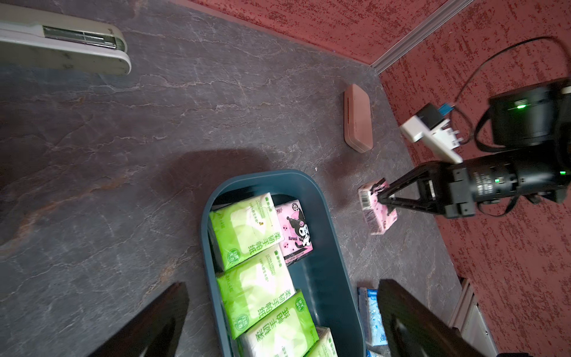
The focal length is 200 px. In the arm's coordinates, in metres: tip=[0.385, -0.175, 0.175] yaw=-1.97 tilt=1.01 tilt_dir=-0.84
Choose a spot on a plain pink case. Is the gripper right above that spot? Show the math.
Plain pink case: pixel (357, 118)
Spot straight below the gripper: (217, 280)
Error right in the picture ~ 0.295 m
Error up in the picture ~ 0.308 m
Picture right, in the arm's axes = (cos(yaw), sin(yaw)) = (cos(-1.97), sin(-1.97)) = (-0.389, -0.921)
Picture up, in the arm's axes = (-sin(yaw), cos(yaw)) = (0.921, -0.389)
Move = error right * picture right + error up * picture up = 0.295 * (-0.389, -0.921) + 0.308 * (0.921, -0.389) = (0.169, -0.392) m
Goal = tip + move = (0.385, -0.175) + (0.169, -0.392) = (0.554, -0.567) m
Length of the move = sqrt(0.169**2 + (-0.392)**2) = 0.427 m
Lined up (within 0.02 m)? 0.427 >= 0.02, so no
